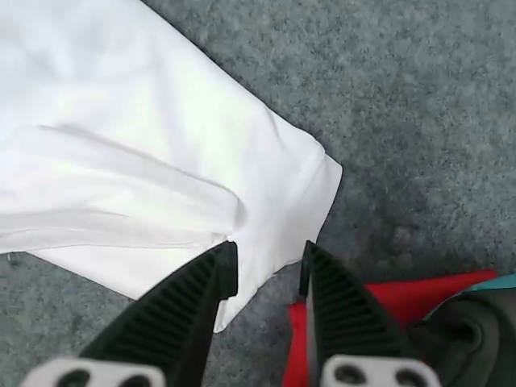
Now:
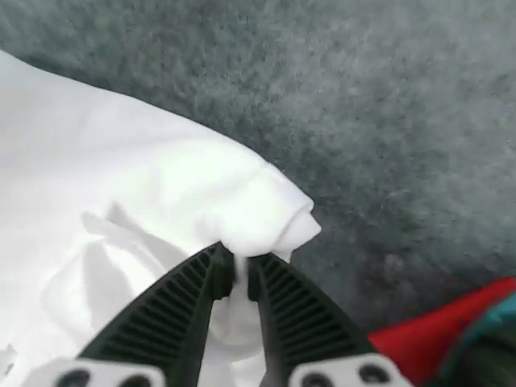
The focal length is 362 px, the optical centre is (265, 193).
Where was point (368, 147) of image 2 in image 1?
[407, 133]
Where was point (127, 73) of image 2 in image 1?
[220, 13]
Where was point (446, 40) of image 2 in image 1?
[496, 56]
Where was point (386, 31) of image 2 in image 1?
[448, 34]
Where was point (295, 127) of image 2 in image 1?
[350, 99]
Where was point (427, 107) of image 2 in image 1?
[465, 111]
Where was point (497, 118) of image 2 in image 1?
out of view
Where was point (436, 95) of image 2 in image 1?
[475, 102]
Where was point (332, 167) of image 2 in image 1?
[372, 142]
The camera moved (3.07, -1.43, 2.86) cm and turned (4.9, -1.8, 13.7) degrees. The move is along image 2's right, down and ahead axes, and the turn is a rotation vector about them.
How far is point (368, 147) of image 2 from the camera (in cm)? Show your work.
Same point in image 1: (407, 133)
Lens distortion: small
Without the rotation = (407, 133) rotated by (-4.9, 1.8, -13.7) degrees = (403, 131)
Parallax in x = 403 − 368 = 35 px
Pixels from centre = 403 − 265 = 138 px
Depth = (focal length × move right − pixels from centre × move ahead) ÷ parallax = (362 × 3.07 − 138 × 2.86) ÷ 35 = (1111.34 − 394.68) ÷ 35 = 716.66 ÷ 35 = 20.5 cm
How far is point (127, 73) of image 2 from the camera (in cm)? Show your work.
Same point in image 1: (220, 13)
Lens distortion: small
Without the rotation = (220, 13) rotated by (-4.9, 1.8, -13.7) degrees = (197, 64)
Parallax in x = 197 − 127 = 70 px
Pixels from centre = 197 − 265 = -68 px
Depth = (focal length × move right − pixels from centre × move ahead) ÷ parallax = (362 × 3.07 − (-68) × 2.86) ÷ 70 = (1111.34 − (-194.48)) ÷ 70 = 1305.82 ÷ 70 = 18.7 cm
